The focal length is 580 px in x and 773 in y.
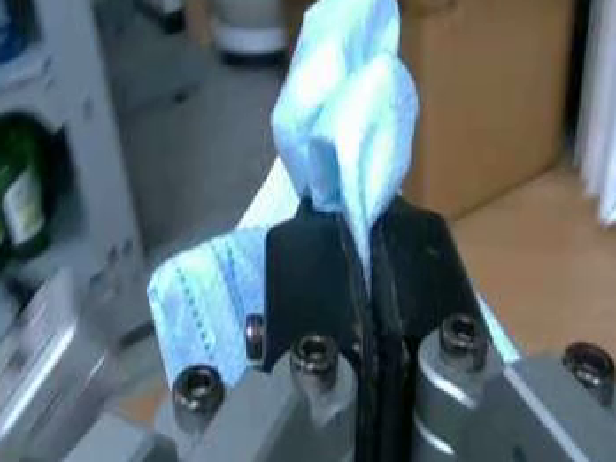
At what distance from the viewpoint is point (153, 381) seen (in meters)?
0.835

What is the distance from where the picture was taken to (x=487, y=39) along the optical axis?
941mm

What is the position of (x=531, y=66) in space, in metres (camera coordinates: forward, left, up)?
(1.011, -0.394, 0.219)

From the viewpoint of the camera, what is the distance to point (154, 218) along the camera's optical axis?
1138mm

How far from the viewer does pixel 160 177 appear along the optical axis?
124.7cm

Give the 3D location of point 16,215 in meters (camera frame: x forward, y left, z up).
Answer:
(0.828, 0.437, 0.018)

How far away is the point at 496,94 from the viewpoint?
3.259 ft

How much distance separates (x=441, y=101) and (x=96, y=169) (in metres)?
0.548

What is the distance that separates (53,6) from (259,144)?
69.3cm

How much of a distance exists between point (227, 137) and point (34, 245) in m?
0.575

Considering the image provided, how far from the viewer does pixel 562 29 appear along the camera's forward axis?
1014mm

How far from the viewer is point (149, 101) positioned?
154.6cm

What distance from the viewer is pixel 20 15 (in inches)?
29.13

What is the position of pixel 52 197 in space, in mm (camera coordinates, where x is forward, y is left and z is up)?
(945, 437, 43)

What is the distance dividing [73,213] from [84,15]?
13.36 inches

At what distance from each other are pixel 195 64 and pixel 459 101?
0.994 m

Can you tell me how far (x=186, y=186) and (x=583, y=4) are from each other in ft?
2.678

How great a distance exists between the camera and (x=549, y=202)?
105.2cm
